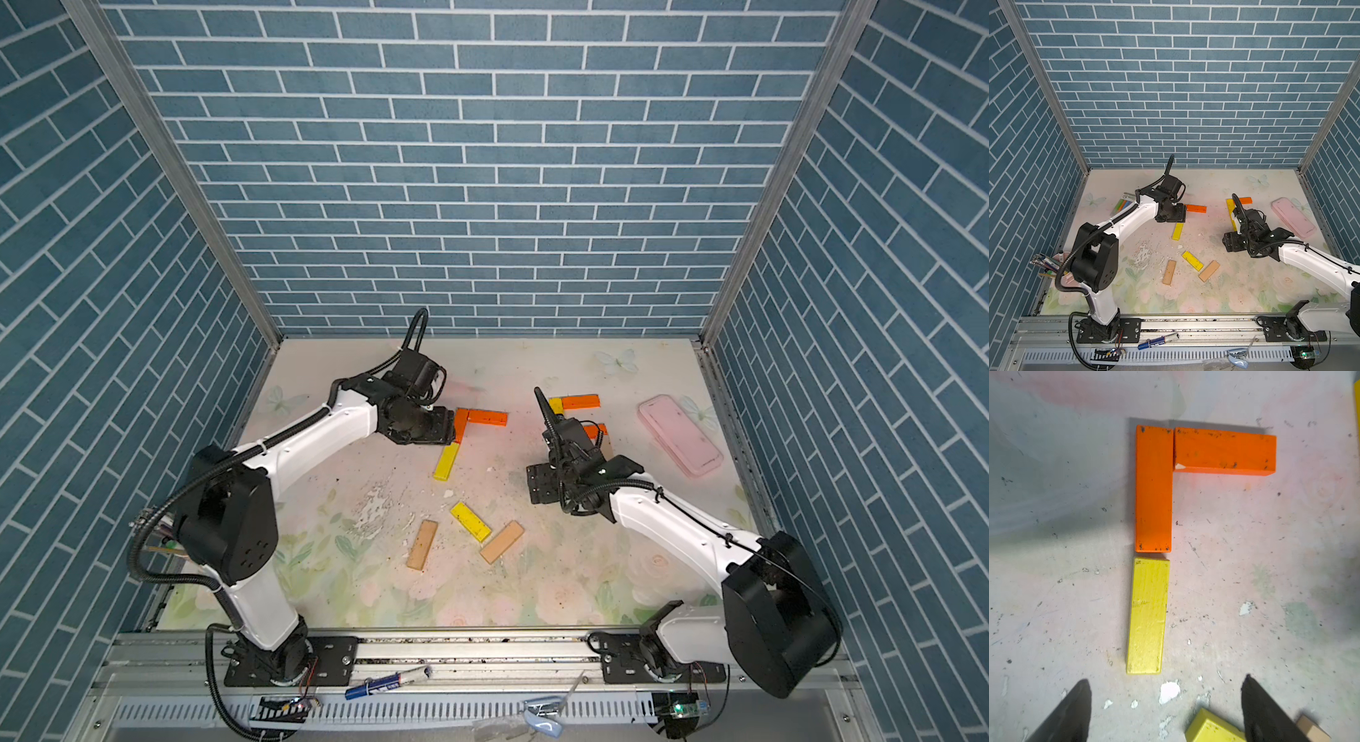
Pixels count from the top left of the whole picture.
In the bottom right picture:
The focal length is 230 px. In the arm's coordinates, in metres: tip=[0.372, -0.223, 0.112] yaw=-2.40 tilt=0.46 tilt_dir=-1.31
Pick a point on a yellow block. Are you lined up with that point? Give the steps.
Yellow block: pixel (1148, 616)
Where the gripper would land: (1142, 613)
Gap right in the image ≈ 0.005 m
Gap up in the image ≈ -0.003 m
Image right, in the arm's axes = (cos(yaw), sin(yaw)) = (cos(-2.40), sin(-2.40)) = (-0.737, -0.675)
Image up, in the arm's axes = (-sin(yaw), cos(yaw)) = (0.675, -0.737)
Move = gap right × image right + gap up × image up = 0.005 × (-0.737, -0.675) + (-0.003) × (0.675, -0.737) = (-0.006, -0.001) m
Target = tip + move = (0.372, -0.223) + (-0.006, -0.001) = (0.366, -0.224) m
Distance to move = √((-0.006)² + (-0.001)²) = 0.006 m
Lined up (within 0.02 m)? 0.006 < 0.02, so yes
